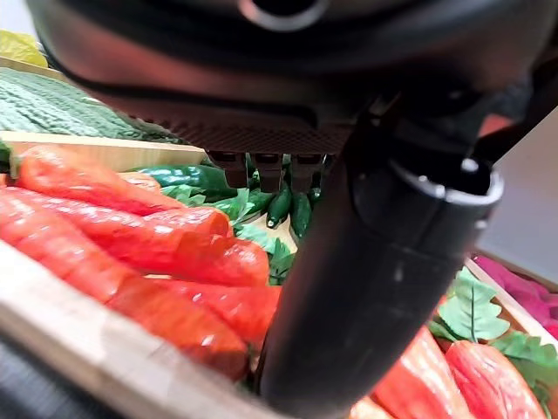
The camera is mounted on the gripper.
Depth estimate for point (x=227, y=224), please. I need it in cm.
Point (x=227, y=224) sits about 18.4 centimeters away.

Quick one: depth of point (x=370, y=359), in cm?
Roughly 6.2 centimeters from the viewpoint.

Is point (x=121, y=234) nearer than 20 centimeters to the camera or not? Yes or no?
Yes.

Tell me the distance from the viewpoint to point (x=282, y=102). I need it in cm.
It's 5.4 centimeters away.

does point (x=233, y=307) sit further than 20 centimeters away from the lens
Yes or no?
No.

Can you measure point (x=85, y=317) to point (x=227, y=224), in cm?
That's roughly 10.2 centimeters.

